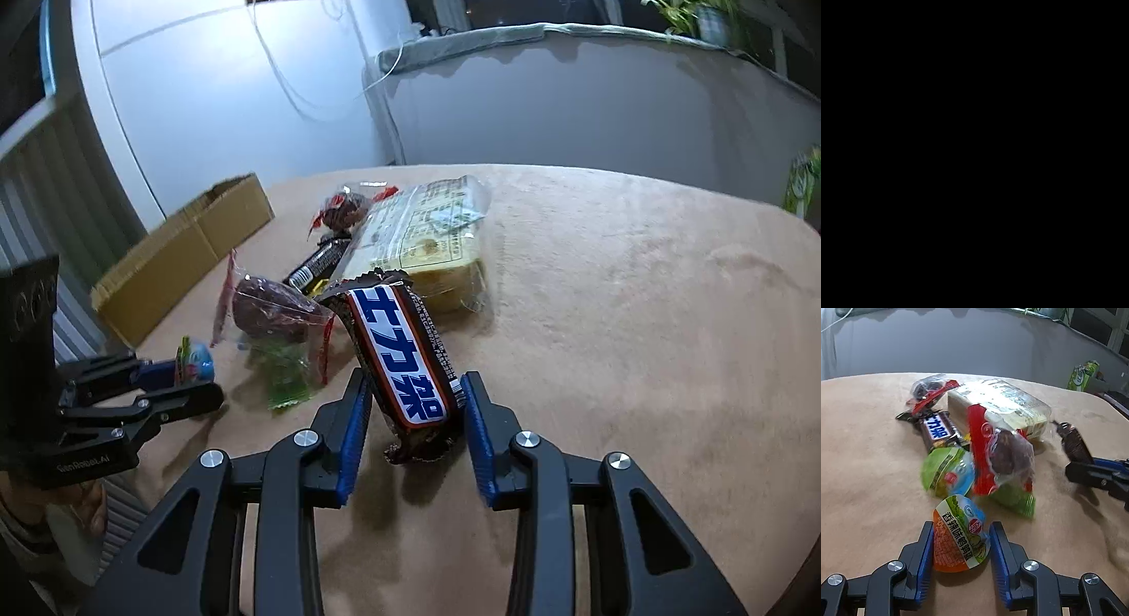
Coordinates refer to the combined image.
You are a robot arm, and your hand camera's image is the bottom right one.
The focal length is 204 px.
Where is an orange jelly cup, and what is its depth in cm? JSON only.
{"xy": [960, 541], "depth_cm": 9.6}
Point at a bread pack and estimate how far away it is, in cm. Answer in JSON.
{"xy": [1000, 409], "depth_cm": 20.1}
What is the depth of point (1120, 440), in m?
0.29
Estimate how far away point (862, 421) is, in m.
0.21
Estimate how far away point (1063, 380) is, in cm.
86.4
